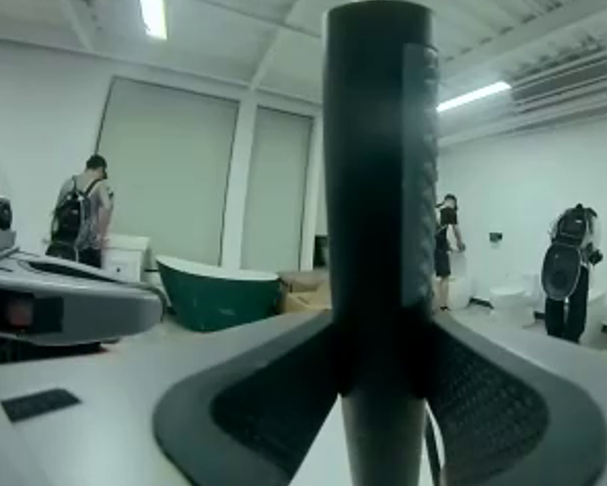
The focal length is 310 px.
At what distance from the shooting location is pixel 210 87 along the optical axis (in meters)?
3.663

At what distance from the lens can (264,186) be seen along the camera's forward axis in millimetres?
4076

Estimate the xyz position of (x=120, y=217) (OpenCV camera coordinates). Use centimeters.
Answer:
(-214.1, -21.3, 361.4)

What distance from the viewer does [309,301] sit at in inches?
115.15

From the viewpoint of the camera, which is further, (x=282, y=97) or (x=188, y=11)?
(x=282, y=97)

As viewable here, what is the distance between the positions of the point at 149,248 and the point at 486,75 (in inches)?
170.68

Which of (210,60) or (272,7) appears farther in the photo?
(210,60)

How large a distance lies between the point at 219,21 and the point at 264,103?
1.426 m

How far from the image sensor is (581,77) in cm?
185.8

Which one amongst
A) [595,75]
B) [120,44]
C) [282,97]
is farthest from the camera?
[282,97]

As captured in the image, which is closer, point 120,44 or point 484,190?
point 120,44

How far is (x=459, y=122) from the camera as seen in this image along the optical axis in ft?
13.348

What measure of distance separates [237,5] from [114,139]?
7.218 ft

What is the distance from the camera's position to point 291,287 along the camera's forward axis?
3455mm

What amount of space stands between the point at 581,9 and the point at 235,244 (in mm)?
4252

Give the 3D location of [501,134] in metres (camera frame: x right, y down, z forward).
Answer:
(2.743, -1.440, 3.575)

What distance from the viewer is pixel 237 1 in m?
2.171

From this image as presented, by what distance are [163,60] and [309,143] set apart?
82.98 inches

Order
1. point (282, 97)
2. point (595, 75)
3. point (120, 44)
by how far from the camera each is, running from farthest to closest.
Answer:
point (282, 97) → point (120, 44) → point (595, 75)

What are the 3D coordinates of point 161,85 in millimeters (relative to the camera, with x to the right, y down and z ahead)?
(-1828, -1793, 3502)

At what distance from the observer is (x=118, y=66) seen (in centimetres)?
329.2

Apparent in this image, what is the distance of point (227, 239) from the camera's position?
3.956 meters

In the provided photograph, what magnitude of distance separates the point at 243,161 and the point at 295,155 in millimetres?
696
